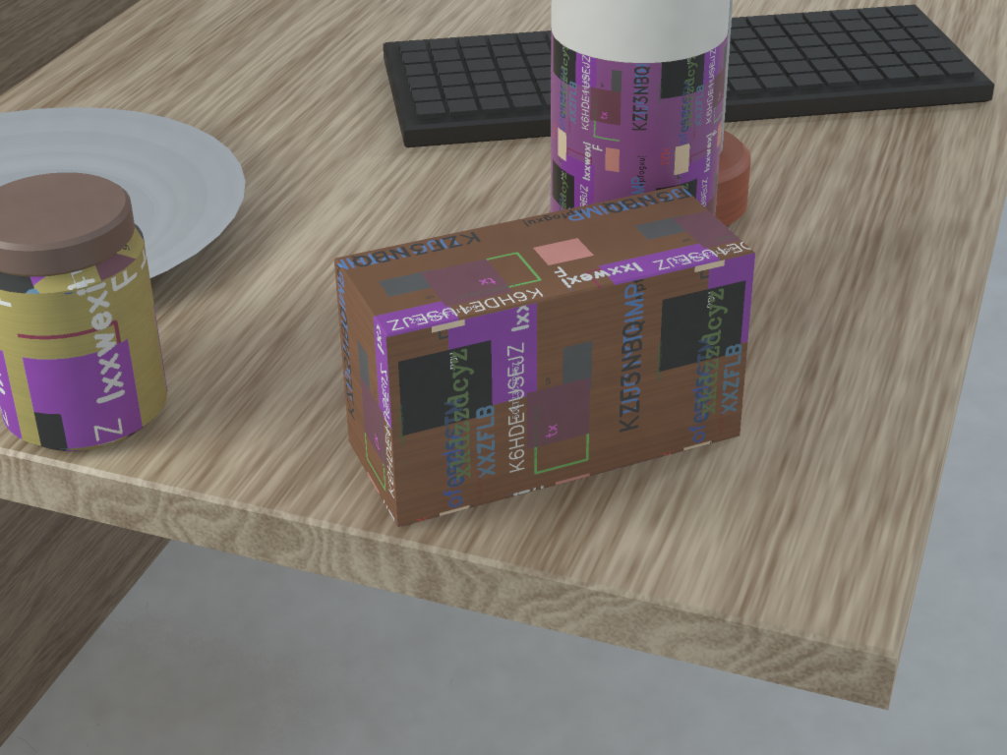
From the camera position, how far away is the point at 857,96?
97.2 cm

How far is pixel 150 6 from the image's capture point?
1.14 metres

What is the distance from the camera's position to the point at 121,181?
2.979 feet

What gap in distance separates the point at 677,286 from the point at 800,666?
0.15 meters

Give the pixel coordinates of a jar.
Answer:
(76, 315)

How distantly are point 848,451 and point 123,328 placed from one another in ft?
1.02

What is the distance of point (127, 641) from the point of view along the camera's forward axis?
1561 mm

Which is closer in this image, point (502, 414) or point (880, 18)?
point (502, 414)

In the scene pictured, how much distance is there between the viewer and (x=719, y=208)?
2.781ft

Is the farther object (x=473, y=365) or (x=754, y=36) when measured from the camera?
(x=754, y=36)

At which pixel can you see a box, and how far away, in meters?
(543,350), 0.640 meters

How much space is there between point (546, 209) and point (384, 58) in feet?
0.74

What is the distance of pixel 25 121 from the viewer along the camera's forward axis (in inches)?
37.18

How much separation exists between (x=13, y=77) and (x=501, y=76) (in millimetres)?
487

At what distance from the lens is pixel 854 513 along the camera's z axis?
2.177 feet

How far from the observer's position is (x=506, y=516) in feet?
2.18

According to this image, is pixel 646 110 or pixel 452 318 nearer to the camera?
pixel 452 318

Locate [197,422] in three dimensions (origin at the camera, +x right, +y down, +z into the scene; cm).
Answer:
(-13.6, 2.0, 72.2)

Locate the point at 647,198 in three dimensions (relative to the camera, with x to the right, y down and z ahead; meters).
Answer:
(0.061, -0.077, 0.695)
